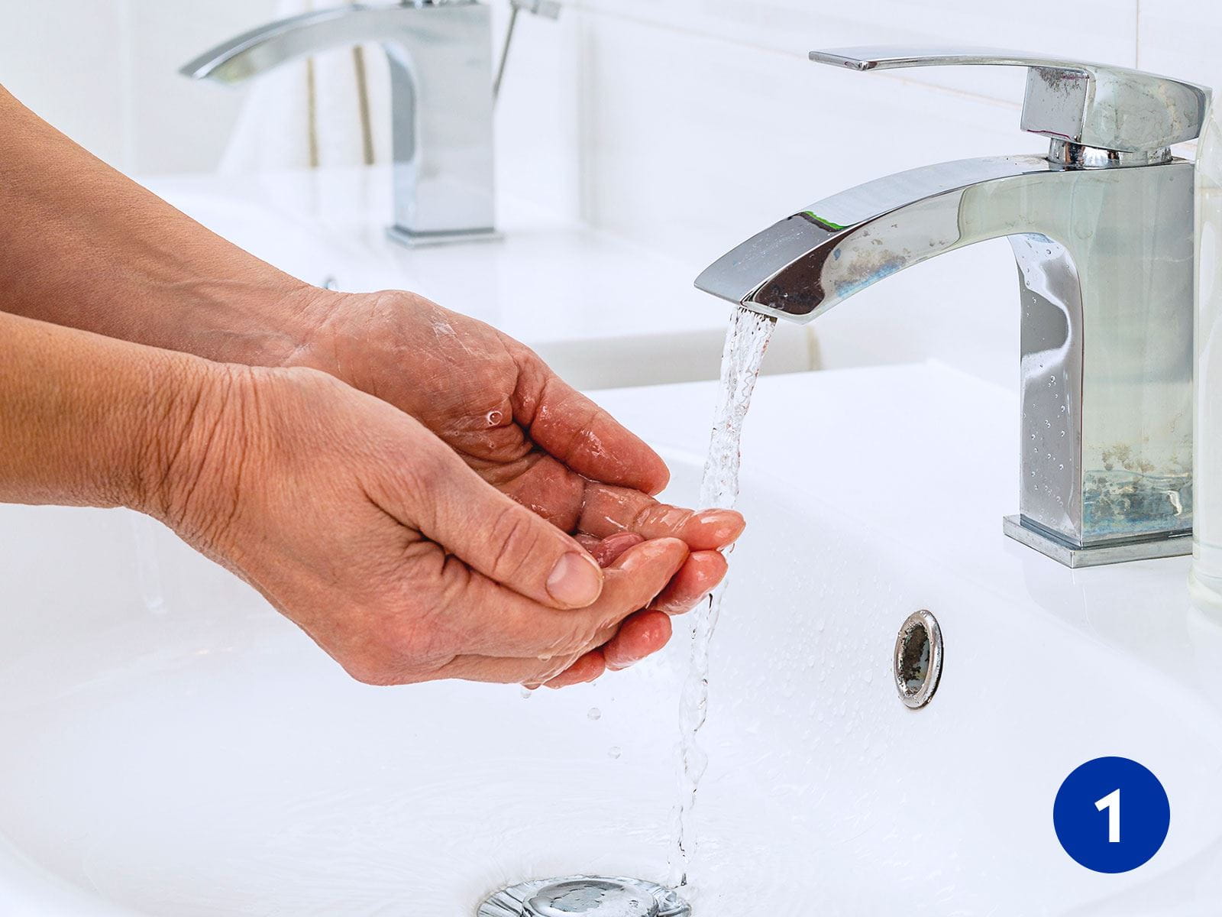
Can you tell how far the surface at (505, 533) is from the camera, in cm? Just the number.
68.2
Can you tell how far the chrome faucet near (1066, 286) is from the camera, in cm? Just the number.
75.6
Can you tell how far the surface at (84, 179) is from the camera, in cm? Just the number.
87.4
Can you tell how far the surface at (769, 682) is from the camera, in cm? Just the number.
86.1
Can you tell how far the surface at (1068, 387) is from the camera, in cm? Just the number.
76.1
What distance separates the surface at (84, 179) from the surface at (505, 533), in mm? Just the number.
282
